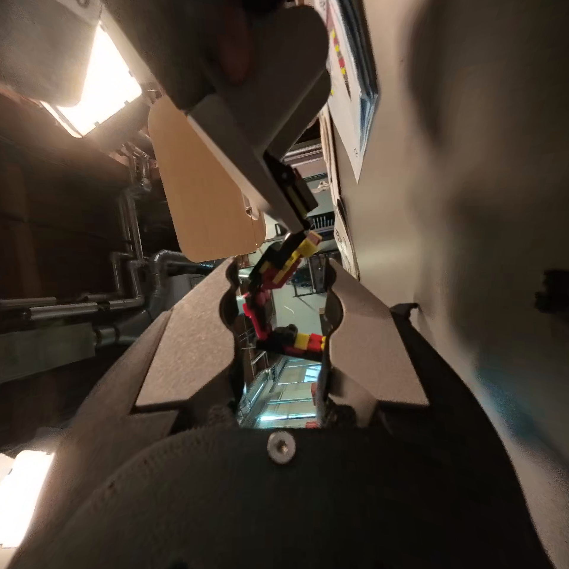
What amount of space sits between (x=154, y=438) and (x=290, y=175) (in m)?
0.113

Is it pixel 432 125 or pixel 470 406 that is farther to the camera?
pixel 432 125

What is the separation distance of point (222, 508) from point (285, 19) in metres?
0.141

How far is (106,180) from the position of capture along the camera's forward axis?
2.805 m

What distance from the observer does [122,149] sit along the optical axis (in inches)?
109.22

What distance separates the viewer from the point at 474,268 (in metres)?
0.077

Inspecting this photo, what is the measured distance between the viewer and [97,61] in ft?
2.214

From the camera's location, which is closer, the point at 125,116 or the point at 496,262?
the point at 496,262

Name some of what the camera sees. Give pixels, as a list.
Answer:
- model (277,292)

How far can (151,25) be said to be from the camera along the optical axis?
75 millimetres

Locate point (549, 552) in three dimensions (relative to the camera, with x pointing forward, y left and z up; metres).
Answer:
(0.065, -0.072, -0.073)

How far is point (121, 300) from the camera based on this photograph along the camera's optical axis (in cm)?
245.4

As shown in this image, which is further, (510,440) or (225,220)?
(225,220)

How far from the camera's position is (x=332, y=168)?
1.365 feet

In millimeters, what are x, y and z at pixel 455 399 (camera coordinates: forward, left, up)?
(63, -45, -30)

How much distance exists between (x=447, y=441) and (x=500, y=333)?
0.037m

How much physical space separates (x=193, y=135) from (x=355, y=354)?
55.4cm

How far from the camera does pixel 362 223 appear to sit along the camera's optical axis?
0.253 metres
